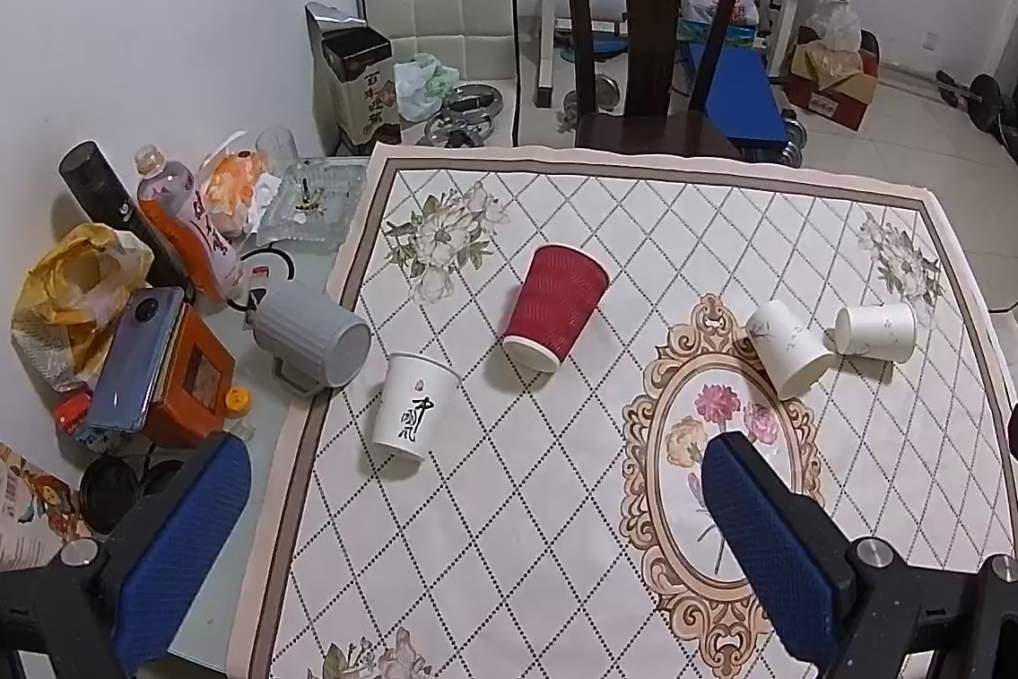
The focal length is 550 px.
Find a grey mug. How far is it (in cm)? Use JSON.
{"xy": [312, 335], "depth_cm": 50.0}
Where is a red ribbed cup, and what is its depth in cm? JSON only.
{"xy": [554, 312], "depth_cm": 51.1}
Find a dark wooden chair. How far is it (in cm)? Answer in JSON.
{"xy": [653, 25], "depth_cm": 112.3}
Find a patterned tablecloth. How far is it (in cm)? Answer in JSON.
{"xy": [559, 563], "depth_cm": 42.4}
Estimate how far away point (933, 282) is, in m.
0.55
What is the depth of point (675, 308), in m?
0.57
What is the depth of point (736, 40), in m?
1.80
